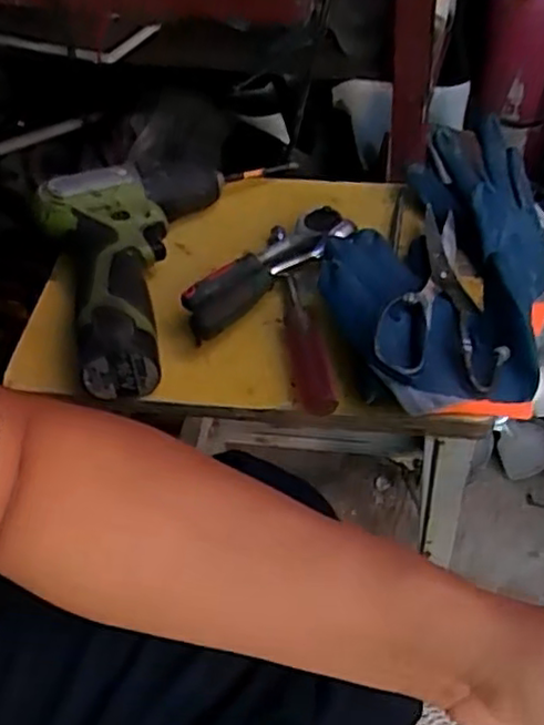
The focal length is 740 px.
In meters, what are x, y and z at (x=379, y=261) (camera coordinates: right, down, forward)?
(0.075, -0.070, 0.514)

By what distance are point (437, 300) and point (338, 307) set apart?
0.07 m

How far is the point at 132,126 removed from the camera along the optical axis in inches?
51.01

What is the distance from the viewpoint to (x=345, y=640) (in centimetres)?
27.2

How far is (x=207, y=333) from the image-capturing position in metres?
0.50

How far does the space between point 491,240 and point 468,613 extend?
33.5 cm

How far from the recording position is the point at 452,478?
0.54 metres

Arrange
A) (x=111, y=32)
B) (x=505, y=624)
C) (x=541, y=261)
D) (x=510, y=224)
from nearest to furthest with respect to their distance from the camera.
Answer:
(x=505, y=624)
(x=510, y=224)
(x=541, y=261)
(x=111, y=32)

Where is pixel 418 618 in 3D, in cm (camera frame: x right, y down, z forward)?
(5.4, 9.4, 26.0)

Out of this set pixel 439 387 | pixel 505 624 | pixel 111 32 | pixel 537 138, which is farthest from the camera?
pixel 537 138

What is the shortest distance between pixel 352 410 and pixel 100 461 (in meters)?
0.21

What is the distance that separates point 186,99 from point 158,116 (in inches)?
2.66

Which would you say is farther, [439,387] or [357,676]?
[439,387]

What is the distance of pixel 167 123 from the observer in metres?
1.29

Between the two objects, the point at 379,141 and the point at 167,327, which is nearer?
the point at 167,327

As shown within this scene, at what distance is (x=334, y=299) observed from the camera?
48.0 centimetres

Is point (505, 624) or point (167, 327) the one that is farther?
point (167, 327)

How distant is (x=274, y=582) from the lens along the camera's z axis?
278mm

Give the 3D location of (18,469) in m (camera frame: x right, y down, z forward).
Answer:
(-0.102, 0.044, 0.302)

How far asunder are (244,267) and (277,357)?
0.07 meters

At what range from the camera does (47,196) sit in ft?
1.82

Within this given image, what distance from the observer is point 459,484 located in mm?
548

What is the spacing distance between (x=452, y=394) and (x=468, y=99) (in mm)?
853
